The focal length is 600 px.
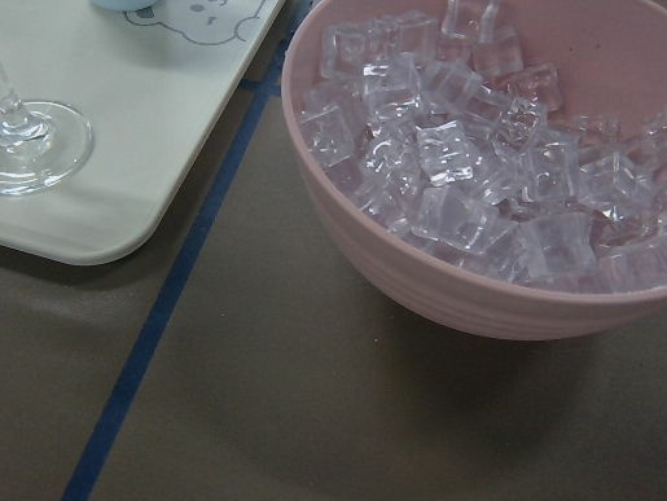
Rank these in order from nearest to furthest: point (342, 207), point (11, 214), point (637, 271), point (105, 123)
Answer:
point (342, 207) → point (637, 271) → point (11, 214) → point (105, 123)

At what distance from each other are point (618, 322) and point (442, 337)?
0.090 m

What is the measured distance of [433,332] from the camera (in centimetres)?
28.7

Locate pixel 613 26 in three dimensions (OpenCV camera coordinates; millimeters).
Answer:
(142, -114, 303)

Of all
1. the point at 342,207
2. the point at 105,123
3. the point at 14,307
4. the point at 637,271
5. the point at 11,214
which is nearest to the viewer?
the point at 342,207

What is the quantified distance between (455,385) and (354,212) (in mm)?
112

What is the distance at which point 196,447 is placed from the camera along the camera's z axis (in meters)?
0.251

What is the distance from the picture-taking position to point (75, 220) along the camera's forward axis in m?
0.310

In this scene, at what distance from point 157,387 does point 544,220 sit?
0.179 m

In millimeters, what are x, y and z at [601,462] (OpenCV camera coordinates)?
(114, 90, 258)

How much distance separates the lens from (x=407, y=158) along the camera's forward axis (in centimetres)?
25.2

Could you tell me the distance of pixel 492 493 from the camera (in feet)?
0.813

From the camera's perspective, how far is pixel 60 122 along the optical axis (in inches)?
13.58

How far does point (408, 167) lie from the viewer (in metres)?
0.251

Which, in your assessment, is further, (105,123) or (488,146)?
(105,123)

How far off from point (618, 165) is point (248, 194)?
18.3 centimetres

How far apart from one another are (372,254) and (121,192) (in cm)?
17.0

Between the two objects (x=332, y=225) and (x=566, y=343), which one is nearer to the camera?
(x=332, y=225)

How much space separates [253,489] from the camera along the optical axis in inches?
9.58

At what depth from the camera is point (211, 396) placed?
263mm

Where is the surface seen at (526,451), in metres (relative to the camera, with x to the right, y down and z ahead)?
(0.082, 0.086, 0.258)

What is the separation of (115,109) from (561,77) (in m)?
0.254

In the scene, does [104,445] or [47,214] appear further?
[47,214]
